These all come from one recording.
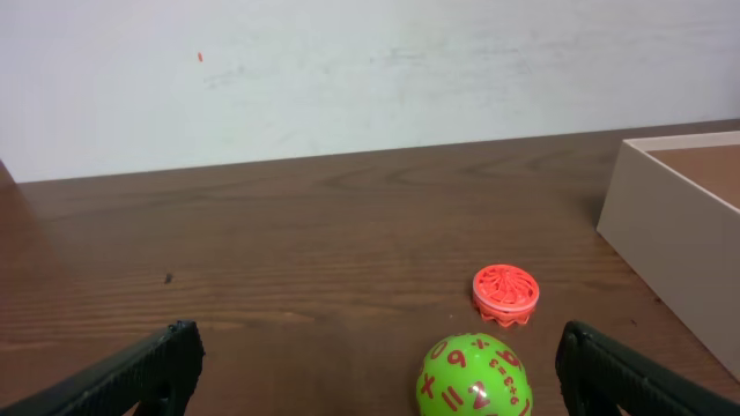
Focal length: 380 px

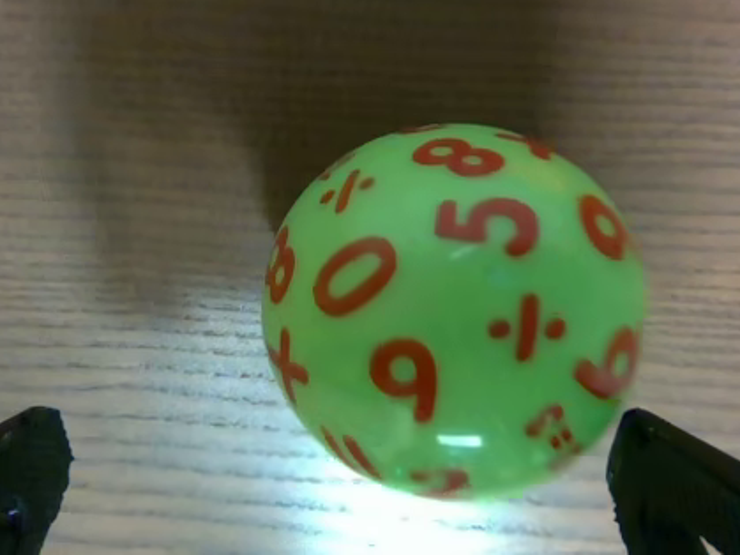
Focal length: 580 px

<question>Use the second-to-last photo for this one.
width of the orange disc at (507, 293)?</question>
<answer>That'd be about 5.0 centimeters.</answer>
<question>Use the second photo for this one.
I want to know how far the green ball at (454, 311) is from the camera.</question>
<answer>Maybe 7.5 centimeters.</answer>
